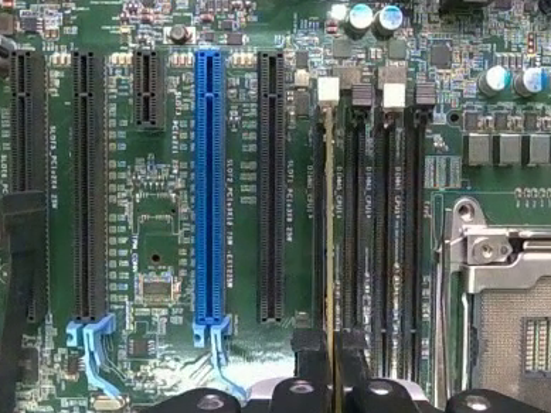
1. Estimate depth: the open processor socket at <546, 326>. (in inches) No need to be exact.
8 in
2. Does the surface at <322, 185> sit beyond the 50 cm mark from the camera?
no
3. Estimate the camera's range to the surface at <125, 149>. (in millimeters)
193 mm
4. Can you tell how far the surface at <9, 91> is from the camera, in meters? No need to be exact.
0.19 m
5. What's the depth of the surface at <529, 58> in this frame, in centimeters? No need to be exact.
19 cm
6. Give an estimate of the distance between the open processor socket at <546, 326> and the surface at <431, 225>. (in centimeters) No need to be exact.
5 cm
